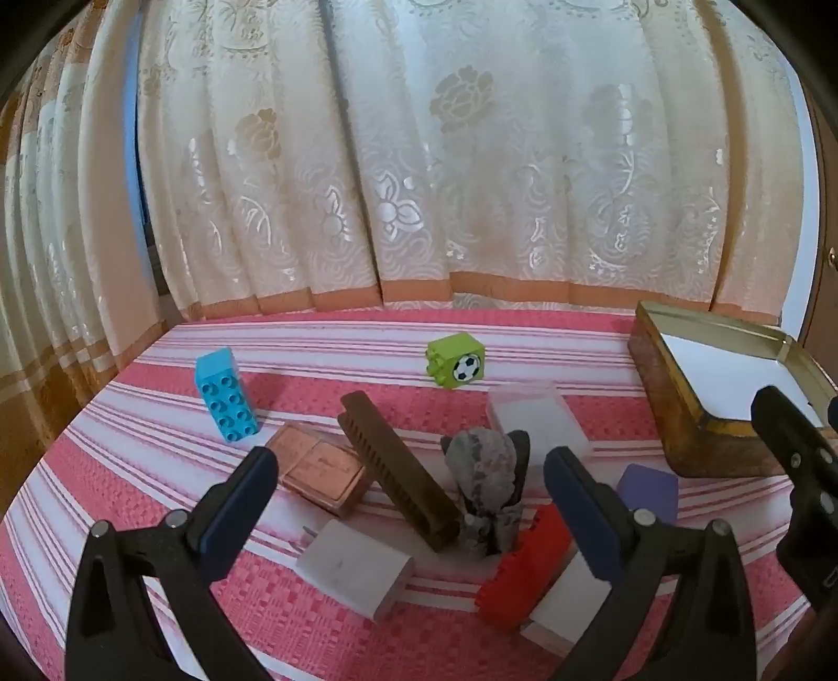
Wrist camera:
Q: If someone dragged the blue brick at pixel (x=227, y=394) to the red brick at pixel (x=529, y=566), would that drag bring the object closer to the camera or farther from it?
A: Closer
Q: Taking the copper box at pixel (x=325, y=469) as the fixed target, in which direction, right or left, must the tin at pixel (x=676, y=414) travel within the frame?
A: Left
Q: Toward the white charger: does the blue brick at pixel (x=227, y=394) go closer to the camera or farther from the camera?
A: Closer
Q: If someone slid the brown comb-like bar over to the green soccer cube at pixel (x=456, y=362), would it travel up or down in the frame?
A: Up
